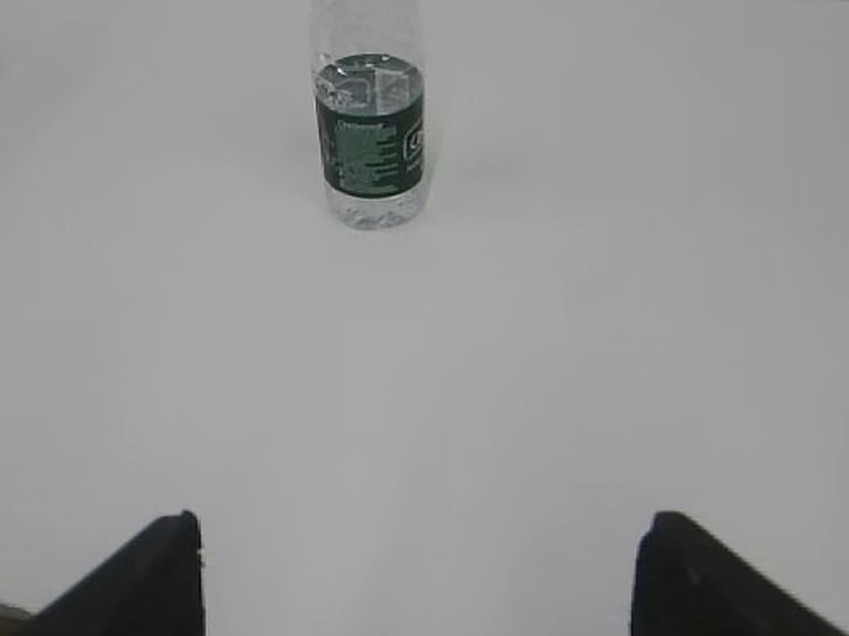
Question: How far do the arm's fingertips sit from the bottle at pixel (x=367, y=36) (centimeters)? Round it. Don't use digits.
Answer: thirty-four centimetres

